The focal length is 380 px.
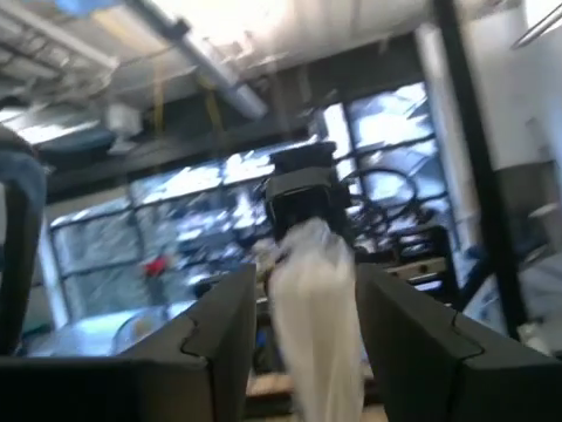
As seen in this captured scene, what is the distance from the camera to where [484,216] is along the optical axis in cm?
65.1

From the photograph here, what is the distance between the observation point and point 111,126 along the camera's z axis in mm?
4425

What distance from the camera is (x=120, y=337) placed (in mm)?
3388

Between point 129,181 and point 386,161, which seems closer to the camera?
point 386,161

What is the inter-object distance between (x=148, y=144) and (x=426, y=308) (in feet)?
16.87

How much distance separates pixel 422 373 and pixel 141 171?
16.848 feet

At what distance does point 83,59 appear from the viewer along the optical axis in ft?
11.86

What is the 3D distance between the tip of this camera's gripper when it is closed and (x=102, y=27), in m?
4.00

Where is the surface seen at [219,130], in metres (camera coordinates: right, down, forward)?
(-0.765, -0.994, 4.713)

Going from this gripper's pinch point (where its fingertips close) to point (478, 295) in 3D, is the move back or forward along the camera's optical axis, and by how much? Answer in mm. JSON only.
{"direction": "forward", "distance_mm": 557}

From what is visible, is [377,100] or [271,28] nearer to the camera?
[271,28]

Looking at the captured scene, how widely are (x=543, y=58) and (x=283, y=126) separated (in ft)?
9.01

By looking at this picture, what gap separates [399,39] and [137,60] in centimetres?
292.7

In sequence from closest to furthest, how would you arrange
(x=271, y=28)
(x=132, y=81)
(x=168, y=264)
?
(x=271, y=28) → (x=132, y=81) → (x=168, y=264)

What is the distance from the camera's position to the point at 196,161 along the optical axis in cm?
474.5

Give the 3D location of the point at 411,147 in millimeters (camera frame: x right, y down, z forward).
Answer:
(1488, -728, 4342)

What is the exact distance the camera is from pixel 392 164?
438.0 cm

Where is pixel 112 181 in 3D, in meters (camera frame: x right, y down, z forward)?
(-2.183, -0.387, 4.891)

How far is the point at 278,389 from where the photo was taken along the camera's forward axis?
831mm

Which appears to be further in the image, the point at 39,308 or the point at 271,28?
the point at 39,308

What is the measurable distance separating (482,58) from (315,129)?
1.88m

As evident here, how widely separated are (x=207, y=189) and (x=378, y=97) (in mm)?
2312

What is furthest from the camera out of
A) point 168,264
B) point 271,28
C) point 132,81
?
point 168,264

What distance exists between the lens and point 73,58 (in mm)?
3534

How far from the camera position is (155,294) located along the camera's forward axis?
4.79 metres

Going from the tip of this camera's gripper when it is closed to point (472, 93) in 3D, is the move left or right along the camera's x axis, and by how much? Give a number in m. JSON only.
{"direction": "right", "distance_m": 0.314}

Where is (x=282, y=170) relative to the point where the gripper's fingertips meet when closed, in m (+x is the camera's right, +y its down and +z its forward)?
(-0.008, -0.056, 0.231)
